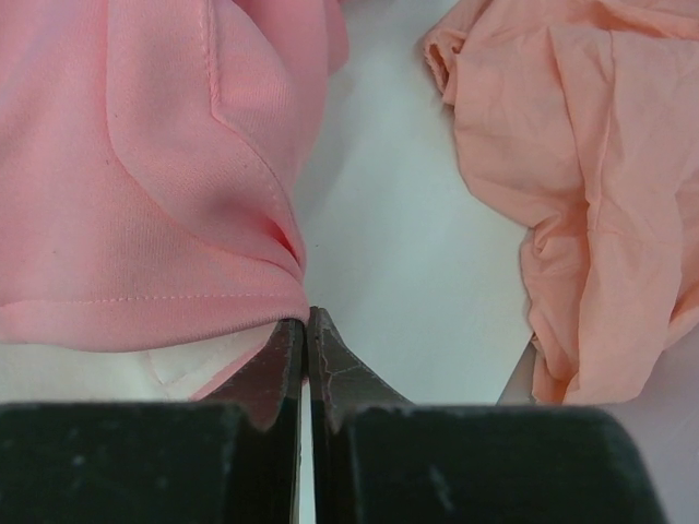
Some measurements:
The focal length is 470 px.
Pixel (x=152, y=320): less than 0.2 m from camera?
Yep

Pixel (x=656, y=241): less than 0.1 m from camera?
Nope

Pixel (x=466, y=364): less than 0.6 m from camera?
Yep

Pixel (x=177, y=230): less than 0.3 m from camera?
Yep

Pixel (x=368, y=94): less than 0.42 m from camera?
Yep

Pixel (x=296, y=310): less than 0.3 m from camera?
Yep

